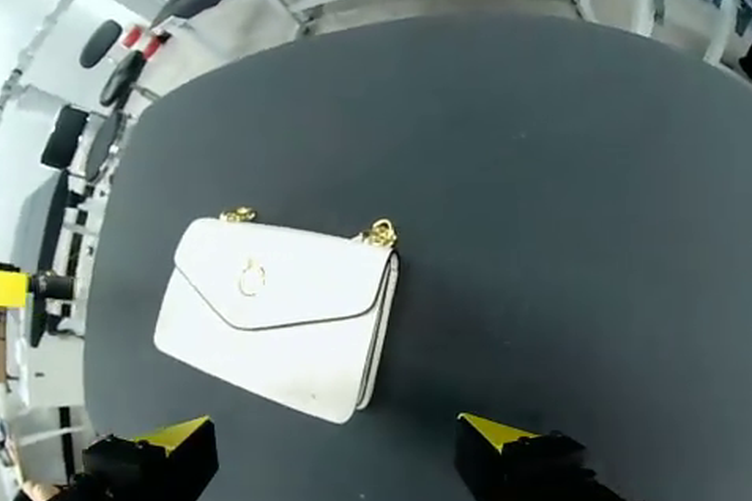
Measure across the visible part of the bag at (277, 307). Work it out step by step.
Real size ≈ 13.1 cm
Endpoints: (255, 392), (298, 231)
Size in pixels = √((298 − 255)² + (392 − 231)²) = 167 px
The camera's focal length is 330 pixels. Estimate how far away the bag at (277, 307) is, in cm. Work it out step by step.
Distance = focal length × real size / size in pixels = 330 × 13.1 / 167 = 25.9 cm
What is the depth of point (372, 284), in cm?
22.7
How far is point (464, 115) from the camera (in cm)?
26.5
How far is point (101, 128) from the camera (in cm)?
122.4
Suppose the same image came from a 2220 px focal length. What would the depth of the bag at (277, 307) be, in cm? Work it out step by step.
Distance = focal length × real size / size in pixels = 2220 × 13.1 / 167 = 174.1 cm
